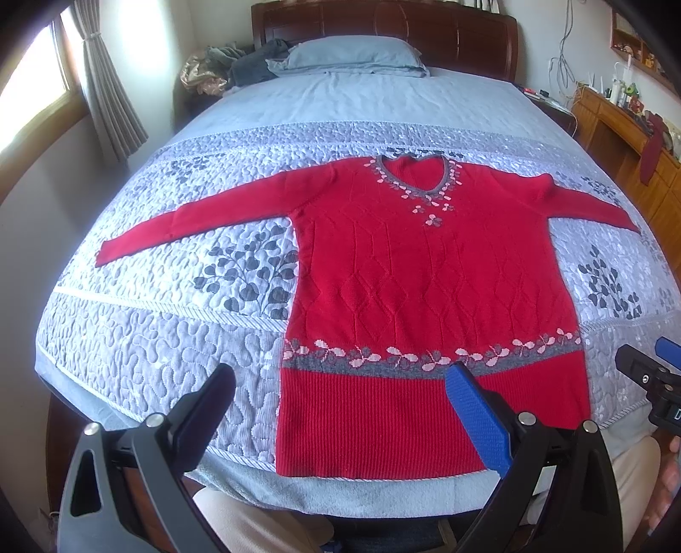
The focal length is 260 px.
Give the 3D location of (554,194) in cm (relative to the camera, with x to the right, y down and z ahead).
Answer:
(45.9, -20.4, 38.9)

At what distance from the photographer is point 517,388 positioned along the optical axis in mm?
221

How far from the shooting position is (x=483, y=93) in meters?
0.82

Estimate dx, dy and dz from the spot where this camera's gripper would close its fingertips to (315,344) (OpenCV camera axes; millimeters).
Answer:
(-25, 22, 140)

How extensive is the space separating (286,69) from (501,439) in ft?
5.05

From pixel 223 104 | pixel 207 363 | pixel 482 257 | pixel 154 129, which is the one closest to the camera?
pixel 207 363

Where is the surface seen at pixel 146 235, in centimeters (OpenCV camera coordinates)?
(-37.2, -10.6, 39.7)

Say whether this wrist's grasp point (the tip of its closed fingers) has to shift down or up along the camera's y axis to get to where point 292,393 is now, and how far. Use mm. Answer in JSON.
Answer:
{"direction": "down", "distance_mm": 68}

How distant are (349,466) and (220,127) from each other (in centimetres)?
96.4

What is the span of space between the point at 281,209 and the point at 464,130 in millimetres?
584

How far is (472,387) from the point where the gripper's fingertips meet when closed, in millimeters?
68

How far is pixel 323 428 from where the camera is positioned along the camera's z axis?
0.725 feet

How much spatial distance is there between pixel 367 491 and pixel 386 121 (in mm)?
816

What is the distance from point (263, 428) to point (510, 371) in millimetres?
268

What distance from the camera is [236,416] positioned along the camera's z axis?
23.0 cm

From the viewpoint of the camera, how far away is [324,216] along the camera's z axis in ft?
1.29

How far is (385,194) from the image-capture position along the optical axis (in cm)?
42.7

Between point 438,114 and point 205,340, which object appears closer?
point 205,340

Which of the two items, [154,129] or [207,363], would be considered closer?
[207,363]

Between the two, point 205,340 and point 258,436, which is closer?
point 258,436

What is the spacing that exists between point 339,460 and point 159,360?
245 mm

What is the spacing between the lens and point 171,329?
0.29 metres

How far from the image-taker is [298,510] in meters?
0.19

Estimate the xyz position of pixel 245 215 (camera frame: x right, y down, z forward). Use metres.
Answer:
(-0.156, -0.123, 0.404)

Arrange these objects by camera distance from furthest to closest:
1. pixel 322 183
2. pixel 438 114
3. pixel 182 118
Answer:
pixel 182 118
pixel 438 114
pixel 322 183

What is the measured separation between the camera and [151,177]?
1.775 ft

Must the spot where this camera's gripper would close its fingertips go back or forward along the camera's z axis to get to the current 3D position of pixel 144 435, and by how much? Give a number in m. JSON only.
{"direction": "back", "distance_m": 0.077}
